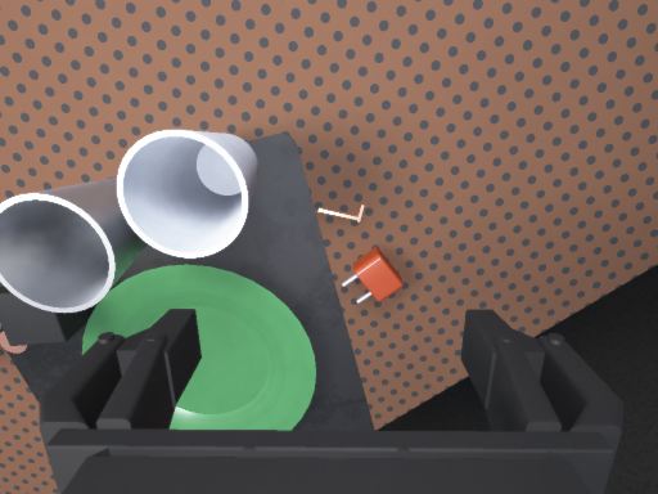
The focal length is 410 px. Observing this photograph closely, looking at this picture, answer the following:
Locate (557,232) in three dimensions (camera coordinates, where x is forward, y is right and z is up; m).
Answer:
(0.318, 0.177, 0.011)

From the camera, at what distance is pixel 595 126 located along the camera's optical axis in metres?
0.290

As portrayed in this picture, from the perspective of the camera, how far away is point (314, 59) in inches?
10.86

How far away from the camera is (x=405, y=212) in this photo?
313 millimetres

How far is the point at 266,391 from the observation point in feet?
1.195

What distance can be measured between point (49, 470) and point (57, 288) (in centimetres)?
28.6

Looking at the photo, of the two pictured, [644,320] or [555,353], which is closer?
[555,353]

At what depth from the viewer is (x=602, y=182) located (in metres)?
0.304

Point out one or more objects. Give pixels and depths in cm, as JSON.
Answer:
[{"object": "plug", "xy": [375, 275], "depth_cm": 30.9}, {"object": "cup", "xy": [188, 189], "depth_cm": 27.9}, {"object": "cube", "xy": [37, 322], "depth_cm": 29.7}, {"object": "hex key", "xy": [345, 214], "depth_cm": 31.0}, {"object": "plate", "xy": [235, 340], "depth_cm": 34.8}]

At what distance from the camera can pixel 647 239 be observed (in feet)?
1.050

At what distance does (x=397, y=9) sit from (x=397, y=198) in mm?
125

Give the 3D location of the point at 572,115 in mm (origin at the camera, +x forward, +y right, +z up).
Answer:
(288, 171, 92)

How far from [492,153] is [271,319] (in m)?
0.211

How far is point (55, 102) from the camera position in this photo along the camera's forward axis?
286mm

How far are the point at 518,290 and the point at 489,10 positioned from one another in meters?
0.207

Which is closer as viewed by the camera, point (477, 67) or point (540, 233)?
point (477, 67)

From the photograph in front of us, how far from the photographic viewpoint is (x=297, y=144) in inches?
11.63
